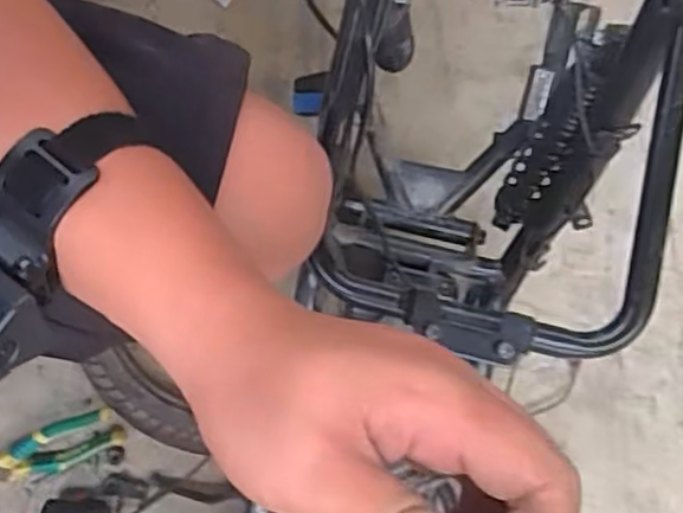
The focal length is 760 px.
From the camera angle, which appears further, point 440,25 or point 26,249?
point 440,25

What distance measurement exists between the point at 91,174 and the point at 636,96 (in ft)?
1.471

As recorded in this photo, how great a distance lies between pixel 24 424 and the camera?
2.826ft

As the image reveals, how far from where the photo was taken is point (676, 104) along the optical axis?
49.5cm

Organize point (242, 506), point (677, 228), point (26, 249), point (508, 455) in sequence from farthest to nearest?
point (677, 228) → point (242, 506) → point (26, 249) → point (508, 455)

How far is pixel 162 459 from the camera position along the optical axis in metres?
0.878

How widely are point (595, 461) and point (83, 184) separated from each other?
2.638ft

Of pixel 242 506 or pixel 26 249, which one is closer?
pixel 26 249

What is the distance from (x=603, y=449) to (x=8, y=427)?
2.231 ft

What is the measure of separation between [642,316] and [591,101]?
216mm

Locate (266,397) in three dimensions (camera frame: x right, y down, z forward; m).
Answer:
(-0.024, 0.043, 0.241)

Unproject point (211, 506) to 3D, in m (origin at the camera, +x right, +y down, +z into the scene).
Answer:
(-0.152, 0.278, 0.887)

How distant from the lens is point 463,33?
3.262 ft

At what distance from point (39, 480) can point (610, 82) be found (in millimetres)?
711

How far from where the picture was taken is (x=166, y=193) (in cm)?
29.4

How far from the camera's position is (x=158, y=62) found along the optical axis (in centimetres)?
38.1

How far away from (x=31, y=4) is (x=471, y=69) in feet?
2.469

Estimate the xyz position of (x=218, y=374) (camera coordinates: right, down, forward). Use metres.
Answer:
(-0.042, 0.038, 0.254)

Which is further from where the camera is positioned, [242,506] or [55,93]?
[242,506]

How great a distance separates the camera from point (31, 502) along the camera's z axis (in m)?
0.851

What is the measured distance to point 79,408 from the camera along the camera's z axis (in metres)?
0.874

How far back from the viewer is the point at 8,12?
0.308 metres

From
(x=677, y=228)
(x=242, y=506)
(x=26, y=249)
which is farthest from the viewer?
(x=677, y=228)
